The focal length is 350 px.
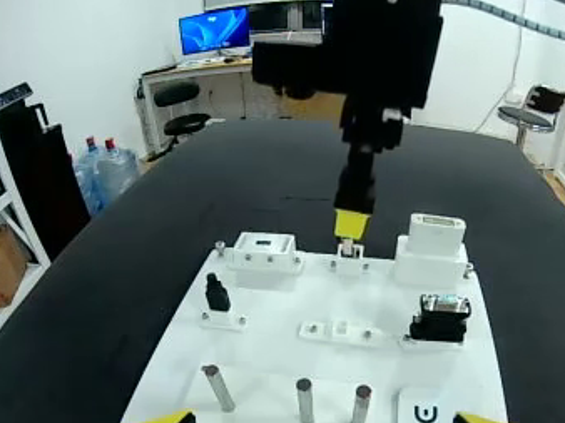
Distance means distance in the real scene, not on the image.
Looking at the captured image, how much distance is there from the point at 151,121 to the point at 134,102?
0.222 metres

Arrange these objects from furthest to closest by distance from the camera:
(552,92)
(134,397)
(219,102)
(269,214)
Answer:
(219,102), (552,92), (269,214), (134,397)

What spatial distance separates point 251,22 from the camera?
289.1 centimetres

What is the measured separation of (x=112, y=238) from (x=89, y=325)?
150 millimetres

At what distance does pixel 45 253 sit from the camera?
57.56 inches

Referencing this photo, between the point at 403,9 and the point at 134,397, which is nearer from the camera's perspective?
the point at 403,9

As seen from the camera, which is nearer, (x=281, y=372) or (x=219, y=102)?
(x=281, y=372)

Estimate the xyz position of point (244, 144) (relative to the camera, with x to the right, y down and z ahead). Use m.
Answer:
(-0.071, -0.126, 0.651)

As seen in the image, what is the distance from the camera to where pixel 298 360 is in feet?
0.738

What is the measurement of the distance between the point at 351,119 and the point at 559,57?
287.8 centimetres

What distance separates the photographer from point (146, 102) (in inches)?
100.13

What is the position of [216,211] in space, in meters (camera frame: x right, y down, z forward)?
(-0.081, -0.002, 0.432)

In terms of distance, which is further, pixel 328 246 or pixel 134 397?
pixel 328 246

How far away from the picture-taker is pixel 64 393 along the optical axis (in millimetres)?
212

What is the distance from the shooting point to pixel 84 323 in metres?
0.280

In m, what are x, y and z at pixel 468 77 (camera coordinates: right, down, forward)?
(1.379, -1.120, 2.340)

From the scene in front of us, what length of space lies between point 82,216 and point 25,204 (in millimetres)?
371

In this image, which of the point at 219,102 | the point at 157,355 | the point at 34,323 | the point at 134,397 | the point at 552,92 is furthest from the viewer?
the point at 219,102

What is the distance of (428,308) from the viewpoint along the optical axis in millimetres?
205

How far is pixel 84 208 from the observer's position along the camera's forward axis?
5.559 ft

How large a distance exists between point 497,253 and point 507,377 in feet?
0.531

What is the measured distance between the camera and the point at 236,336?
24.8 cm

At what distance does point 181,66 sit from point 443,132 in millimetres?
2406
